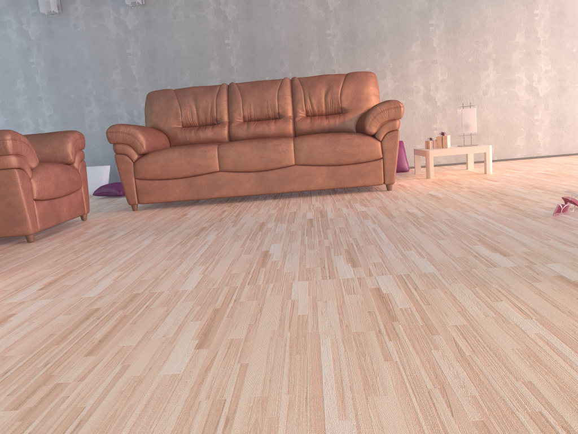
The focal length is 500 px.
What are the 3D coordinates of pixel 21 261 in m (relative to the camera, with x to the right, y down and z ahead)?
(-1.23, 0.21, 2.31)

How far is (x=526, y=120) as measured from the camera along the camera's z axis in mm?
5242

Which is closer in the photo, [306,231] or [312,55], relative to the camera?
[306,231]

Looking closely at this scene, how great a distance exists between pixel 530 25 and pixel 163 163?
398 centimetres

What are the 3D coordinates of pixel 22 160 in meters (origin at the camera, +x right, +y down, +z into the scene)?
(-1.44, -0.30, 2.71)

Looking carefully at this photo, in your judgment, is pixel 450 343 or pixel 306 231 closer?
pixel 450 343

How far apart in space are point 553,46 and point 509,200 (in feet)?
10.4

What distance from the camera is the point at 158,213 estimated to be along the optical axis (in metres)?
3.52

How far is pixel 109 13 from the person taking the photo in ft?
17.1

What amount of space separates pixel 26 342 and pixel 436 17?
196 inches

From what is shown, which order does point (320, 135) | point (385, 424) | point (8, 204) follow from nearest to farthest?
point (385, 424), point (8, 204), point (320, 135)

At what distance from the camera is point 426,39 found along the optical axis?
5143 mm

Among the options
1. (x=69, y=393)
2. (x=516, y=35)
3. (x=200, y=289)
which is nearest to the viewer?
(x=69, y=393)

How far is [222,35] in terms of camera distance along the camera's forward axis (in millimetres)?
5211

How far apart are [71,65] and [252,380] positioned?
17.2ft

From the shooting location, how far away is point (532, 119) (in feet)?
17.2

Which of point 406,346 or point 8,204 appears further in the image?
point 8,204

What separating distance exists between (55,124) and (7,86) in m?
0.63

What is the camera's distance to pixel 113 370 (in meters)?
1.09

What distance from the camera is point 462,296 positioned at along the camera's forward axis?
4.46ft

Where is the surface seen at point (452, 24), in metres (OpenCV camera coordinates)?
(1.67, -1.97, 5.11)

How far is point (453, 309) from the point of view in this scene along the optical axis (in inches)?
50.2

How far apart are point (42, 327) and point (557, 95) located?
5.37m
